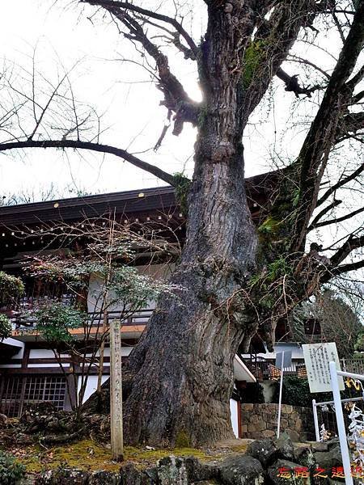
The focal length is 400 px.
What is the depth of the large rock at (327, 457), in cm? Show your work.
Endpoints: (315, 460), (341, 454)
True size ≈ 18.2 cm
Size in the image = √((341 − 315)² + (460 − 454)²) = 27 px
Distance = focal length × true size ÷ size in the image = 400 × 18.2 ÷ 27 = 269.6 cm
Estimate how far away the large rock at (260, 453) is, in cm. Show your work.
Endpoints: (252, 441), (275, 459)
True size ≈ 20.7 cm
Size in the image = √((275 − 252)² + (459 − 441)²) = 29 px
Distance = focal length × true size ÷ size in the image = 400 × 20.7 ÷ 29 = 285.5 cm
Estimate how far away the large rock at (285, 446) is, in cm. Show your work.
Endpoints: (280, 433), (292, 460)
True size ≈ 20.3 cm
Size in the image = √((292 − 280)² + (460 − 433)²) = 30 px
Distance = focal length × true size ÷ size in the image = 400 × 20.3 ÷ 30 = 270.7 cm
